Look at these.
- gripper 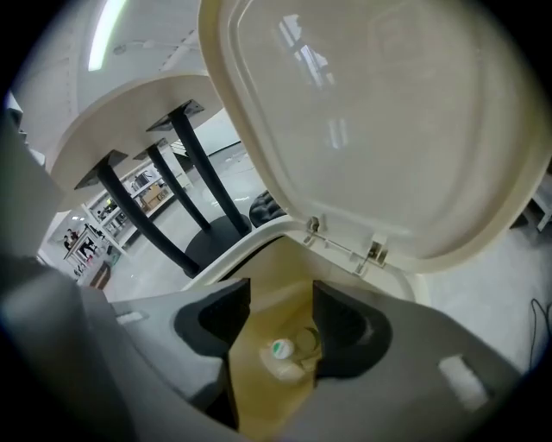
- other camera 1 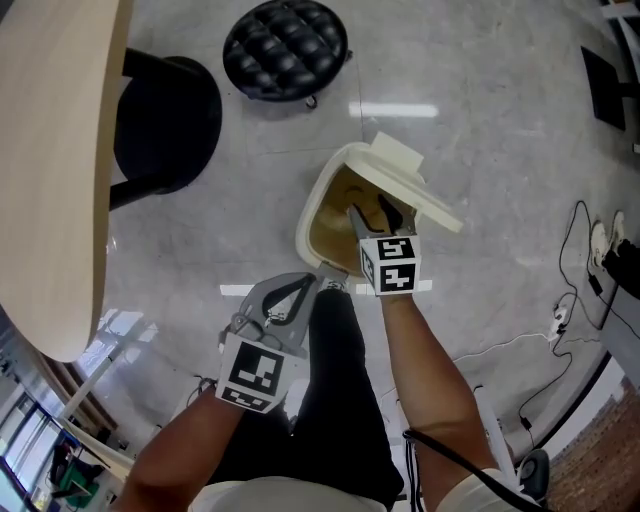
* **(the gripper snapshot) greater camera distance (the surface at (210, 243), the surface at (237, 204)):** The surface at (237, 204)
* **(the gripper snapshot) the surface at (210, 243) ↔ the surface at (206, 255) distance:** 104 millimeters
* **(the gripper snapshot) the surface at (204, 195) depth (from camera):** 1740 millimeters
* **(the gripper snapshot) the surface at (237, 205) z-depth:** 1077 millimeters
